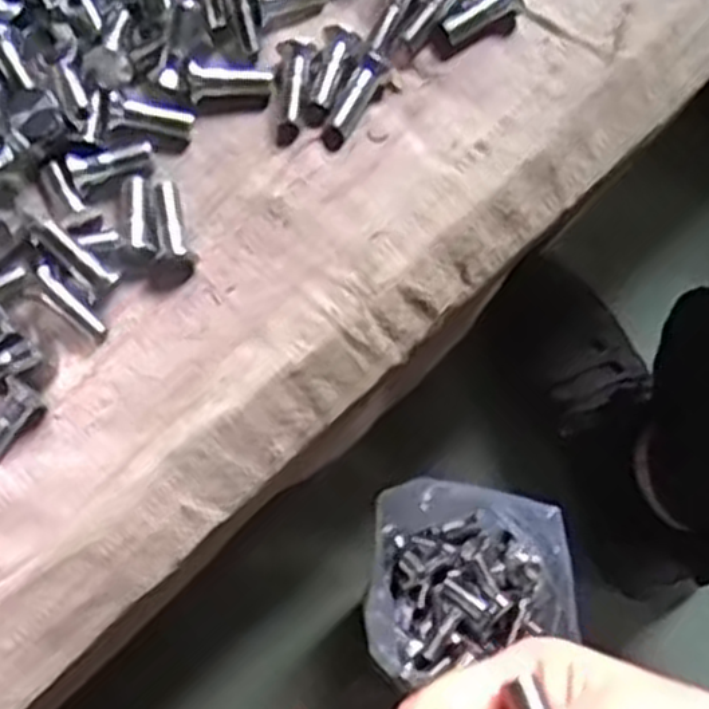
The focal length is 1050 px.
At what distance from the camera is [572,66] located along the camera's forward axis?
0.47 meters

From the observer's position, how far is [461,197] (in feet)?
1.48

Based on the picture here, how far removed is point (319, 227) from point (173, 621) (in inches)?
13.95

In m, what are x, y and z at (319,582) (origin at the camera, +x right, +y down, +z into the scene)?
(-0.024, 0.160, 0.721)

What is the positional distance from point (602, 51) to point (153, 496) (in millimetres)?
272

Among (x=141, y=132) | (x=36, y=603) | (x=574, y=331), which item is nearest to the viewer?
(x=36, y=603)

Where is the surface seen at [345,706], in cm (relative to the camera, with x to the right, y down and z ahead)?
(-0.7, 24.8, 71.8)

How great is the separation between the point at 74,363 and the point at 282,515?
0.31 m

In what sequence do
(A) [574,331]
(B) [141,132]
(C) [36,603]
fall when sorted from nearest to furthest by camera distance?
(C) [36,603] < (B) [141,132] < (A) [574,331]

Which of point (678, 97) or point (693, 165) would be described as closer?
point (678, 97)

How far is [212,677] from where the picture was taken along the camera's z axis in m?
0.69

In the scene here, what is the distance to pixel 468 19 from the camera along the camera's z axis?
0.46 metres

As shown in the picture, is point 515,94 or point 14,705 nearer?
point 14,705

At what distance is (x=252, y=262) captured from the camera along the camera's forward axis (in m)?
0.44

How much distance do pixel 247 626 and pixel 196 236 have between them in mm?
353

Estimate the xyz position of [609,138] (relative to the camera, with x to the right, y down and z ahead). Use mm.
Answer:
(114, -96, 479)

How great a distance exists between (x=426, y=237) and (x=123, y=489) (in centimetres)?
16.3

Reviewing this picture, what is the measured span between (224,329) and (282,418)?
0.04 meters

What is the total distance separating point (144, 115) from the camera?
1.468ft

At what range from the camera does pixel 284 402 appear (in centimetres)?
43.3

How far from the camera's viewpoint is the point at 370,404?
2.075 ft

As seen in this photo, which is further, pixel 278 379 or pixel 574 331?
pixel 574 331

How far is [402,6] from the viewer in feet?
1.51
